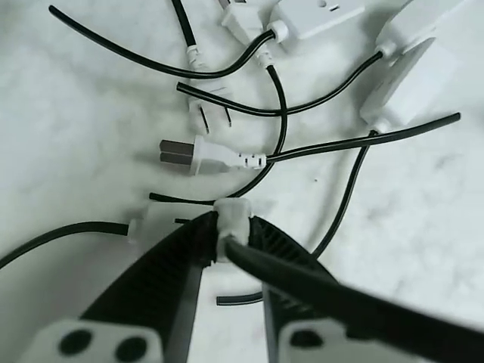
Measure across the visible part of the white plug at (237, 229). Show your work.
True size: about 1.2 cm
Endpoints: (217, 230), (249, 229)
Apparent size = sqrt((249 - 217)^2 + (230 - 229)^2) = 32 px
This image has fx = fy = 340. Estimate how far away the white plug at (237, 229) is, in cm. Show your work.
Depth = focal length * true size / apparent size = 340 * 1.2 / 32 = 12.8 cm
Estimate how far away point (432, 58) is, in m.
0.182
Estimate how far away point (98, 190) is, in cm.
17.4
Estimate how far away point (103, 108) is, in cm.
18.5
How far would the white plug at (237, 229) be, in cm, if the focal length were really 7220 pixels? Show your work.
Depth = focal length * true size / apparent size = 7220 * 1.2 / 32 = 270.8 cm
